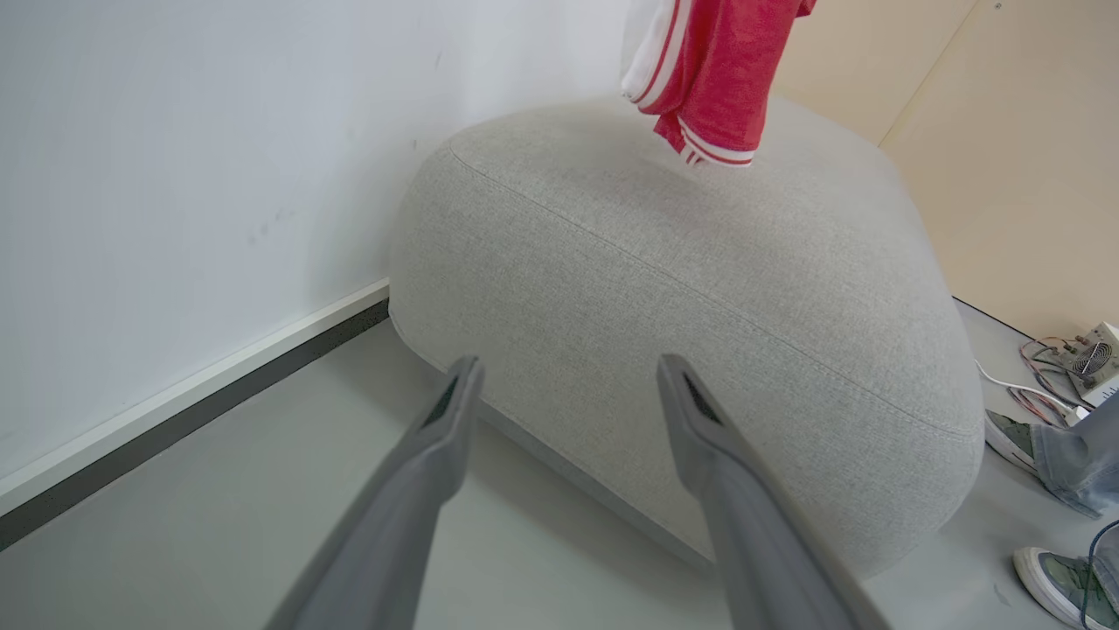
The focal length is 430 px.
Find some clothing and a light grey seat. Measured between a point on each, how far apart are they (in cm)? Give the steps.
Clothing: pixel (709, 78), depth ≈ 29.6 cm
Light grey seat: pixel (700, 307), depth ≈ 32.3 cm
Difference across the image ≈ 16.1 cm
Depth difference = 32.3 - 29.6 = 2.7 cm
Total distance = sqrt(difference across the image^2 + depth difference^2) = sqrt(16.1^2 + 2.7^2) = 16.3 cm
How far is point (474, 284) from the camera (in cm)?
38.7
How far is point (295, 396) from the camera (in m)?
0.52
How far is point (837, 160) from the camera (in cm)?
58.2
